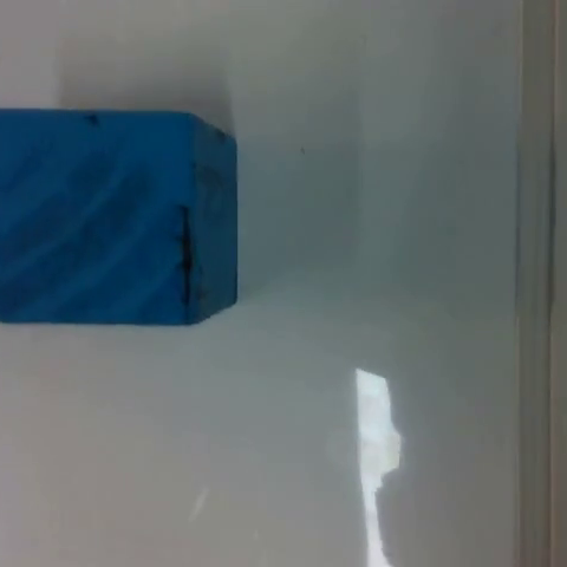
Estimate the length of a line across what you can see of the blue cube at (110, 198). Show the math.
Real size ≈ 4.9 cm
Opposite edges: (110, 110), (110, 324)
Size in pixels = 324 − 110 = 214 px
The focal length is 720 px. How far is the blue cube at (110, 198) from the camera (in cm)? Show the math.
Distance from the camera = focal length × real size / size in pixels = 720 × 4.9 / 214 = 16.5 cm
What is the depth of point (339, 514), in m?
0.220
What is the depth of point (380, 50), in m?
0.211
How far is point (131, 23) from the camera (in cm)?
21.4
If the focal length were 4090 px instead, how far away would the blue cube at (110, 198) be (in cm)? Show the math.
Distance from the camera = focal length × real size / size in pixels = 4090 × 4.9 / 214 = 93.6 cm
